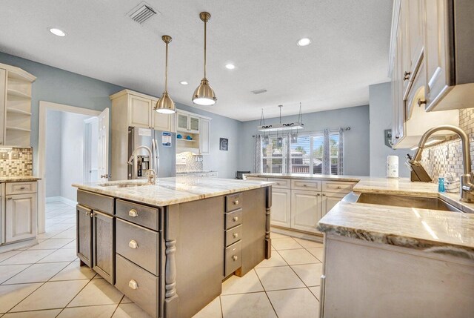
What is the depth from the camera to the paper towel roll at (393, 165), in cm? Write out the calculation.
Opposite edges: (392, 155), (392, 178)
True span across the view ≈ 30.0 cm
Apparent span = 178 − 155 = 23 px
Focal length ≈ 220 px
Distance = focal length × true span ÷ apparent span = 220 × 30.0 ÷ 23 = 287.0 cm
